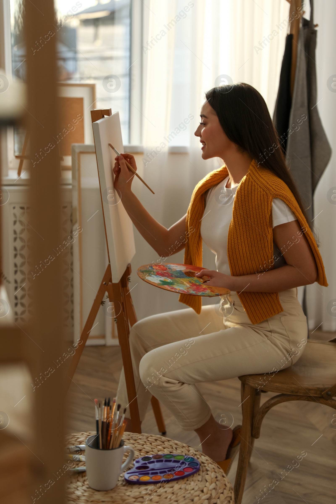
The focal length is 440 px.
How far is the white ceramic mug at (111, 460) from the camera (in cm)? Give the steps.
Endpoints: (94, 435), (94, 489)
True size: about 10.0 cm
Size in the image = 489 - 435 = 54 px
Distance = focal length * true size / size in the image = 440 * 10.0 / 54 = 81.5 cm
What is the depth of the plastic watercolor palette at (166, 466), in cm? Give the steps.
Endpoints: (124, 473), (199, 464)
True size: about 15.3 cm
Size in the image = sqrt((199 - 124)^2 + (473 - 464)^2) = 76 px
Distance = focal length * true size / size in the image = 440 * 15.3 / 76 = 88.6 cm
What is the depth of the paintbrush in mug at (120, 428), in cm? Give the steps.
Endpoints: (126, 409), (113, 448)
True size: about 7.9 cm
Size in the image = sqrt((126 - 113)^2 + (448 - 409)^2) = 41 px
Distance = focal length * true size / size in the image = 440 * 7.9 / 41 = 84.8 cm
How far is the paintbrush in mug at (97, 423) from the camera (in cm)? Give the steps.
Endpoints: (96, 399), (98, 448)
True size: about 9.5 cm
Size in the image = sqrt((98 - 96)^2 + (448 - 399)^2) = 49 px
Distance = focal length * true size / size in the image = 440 * 9.5 / 49 = 85.3 cm
